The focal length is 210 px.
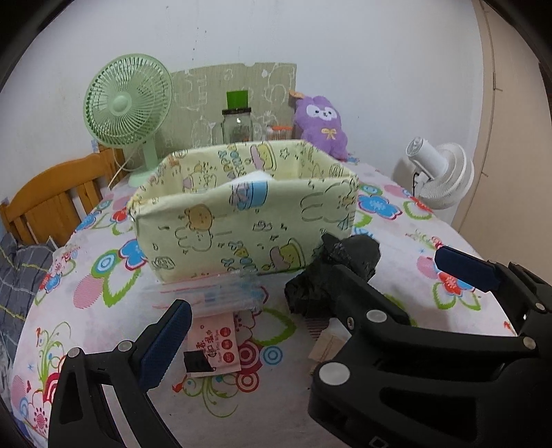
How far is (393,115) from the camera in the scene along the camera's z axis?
612 mm

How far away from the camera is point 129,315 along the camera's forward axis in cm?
16.4

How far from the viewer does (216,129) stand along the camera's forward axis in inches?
21.63

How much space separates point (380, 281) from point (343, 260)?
0.07 meters

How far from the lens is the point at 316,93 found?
0.54 metres

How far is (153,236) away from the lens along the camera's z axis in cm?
14.7

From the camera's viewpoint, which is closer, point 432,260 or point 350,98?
point 432,260

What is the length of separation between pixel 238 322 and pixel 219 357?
0.04m

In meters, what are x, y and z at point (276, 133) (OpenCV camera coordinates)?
(-0.005, -0.285, 0.513)

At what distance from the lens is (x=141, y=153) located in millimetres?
518

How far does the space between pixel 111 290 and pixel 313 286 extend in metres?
0.22

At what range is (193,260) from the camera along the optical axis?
0.17m

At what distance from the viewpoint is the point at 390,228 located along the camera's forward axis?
0.27 meters

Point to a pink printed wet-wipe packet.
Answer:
(221, 341)

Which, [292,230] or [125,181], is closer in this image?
[292,230]

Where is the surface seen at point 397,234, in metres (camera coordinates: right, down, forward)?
(0.167, -0.009, 0.264)

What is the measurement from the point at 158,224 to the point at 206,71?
560mm

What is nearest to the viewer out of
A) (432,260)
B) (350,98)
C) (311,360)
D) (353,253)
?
(311,360)
